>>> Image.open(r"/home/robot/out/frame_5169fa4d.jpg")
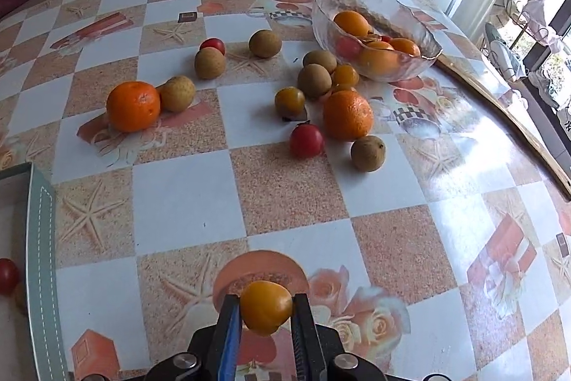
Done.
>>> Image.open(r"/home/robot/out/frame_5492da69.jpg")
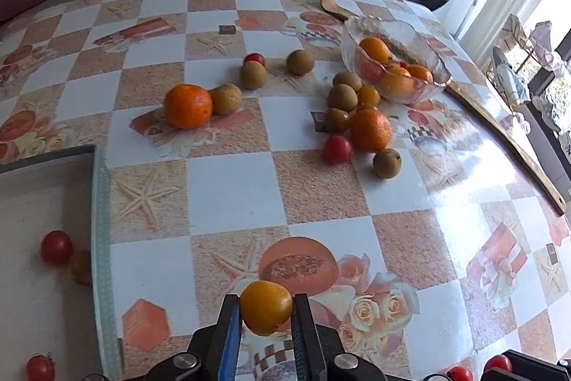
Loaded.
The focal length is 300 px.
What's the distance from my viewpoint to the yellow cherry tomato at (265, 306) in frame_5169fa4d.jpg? ~10.9cm
